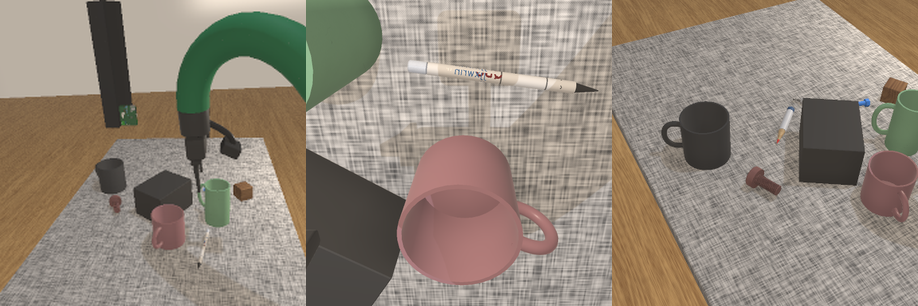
Can you tell me which is farther away, the box at x=340, y=221 or the mug at x=326, y=48? -> The box
Can you tell me which is farther away, pixel x=313, y=265 or pixel x=470, y=120? -> Pixel x=470, y=120
Give the depth of the pen at x=496, y=77 relative to the camera. I need it in centimetres. -> Approximately 23.9 cm
Report the point-to-point distance between the mug at x=326, y=48 and the box at x=340, y=221. I need it in centimetres. -> Approximately 13.0 cm
Need depth of pixel x=485, y=82 from the camera. I need it in centimetres. -> Approximately 25.0 cm
From the camera's point of view, is pixel x=384, y=132 or pixel x=373, y=250 farther away? -> Pixel x=384, y=132
What distance is pixel x=506, y=43 from the camera at in centimetres? -> Approximately 23.7 cm
